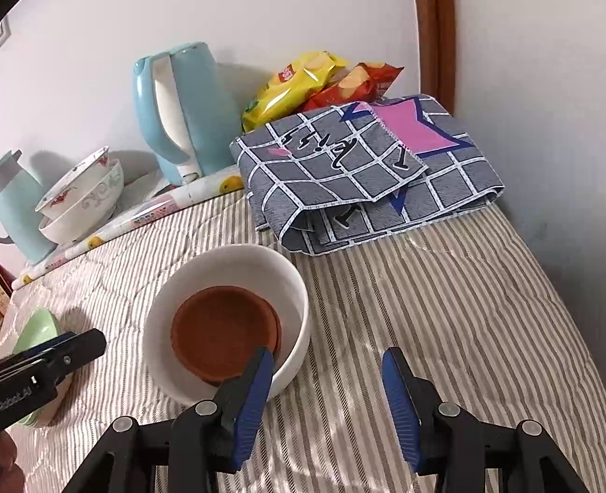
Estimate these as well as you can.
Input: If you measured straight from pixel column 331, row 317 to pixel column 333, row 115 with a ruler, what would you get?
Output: 22.4 cm
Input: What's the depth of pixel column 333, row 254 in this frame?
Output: 26.5 cm
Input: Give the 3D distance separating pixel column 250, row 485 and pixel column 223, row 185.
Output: 32.4 cm
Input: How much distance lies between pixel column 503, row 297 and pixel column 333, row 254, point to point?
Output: 16.1 cm
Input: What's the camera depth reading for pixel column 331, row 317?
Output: 22.3 cm
